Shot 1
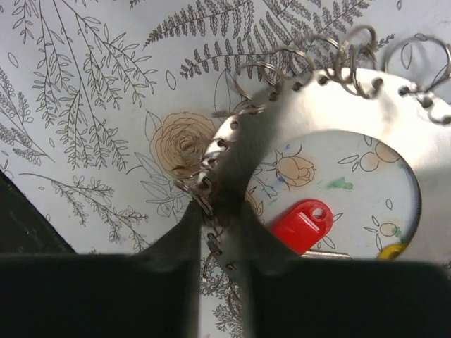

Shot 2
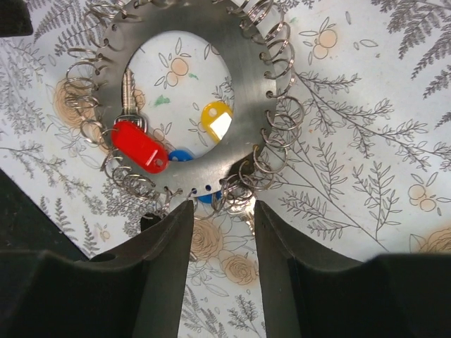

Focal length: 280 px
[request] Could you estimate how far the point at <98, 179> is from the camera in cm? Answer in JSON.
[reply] {"answer_cm": 23.4}
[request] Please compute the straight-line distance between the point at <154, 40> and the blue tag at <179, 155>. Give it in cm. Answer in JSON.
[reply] {"answer_cm": 8.0}
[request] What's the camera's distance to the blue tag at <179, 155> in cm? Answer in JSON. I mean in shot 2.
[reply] {"answer_cm": 20.3}
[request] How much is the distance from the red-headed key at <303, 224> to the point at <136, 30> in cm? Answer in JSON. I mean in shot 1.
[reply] {"answer_cm": 12.8}
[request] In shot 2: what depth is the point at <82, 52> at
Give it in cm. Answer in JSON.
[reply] {"answer_cm": 20.6}
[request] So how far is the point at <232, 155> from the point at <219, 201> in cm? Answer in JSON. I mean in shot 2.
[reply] {"answer_cm": 3.6}
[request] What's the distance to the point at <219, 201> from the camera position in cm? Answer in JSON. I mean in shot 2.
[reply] {"answer_cm": 20.2}
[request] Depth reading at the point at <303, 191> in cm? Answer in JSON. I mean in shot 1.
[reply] {"answer_cm": 14.4}
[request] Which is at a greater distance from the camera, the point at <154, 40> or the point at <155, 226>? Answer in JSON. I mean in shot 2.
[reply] {"answer": "point at <154, 40>"}
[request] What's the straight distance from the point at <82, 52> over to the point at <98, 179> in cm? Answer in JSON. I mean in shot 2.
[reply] {"answer_cm": 10.1}
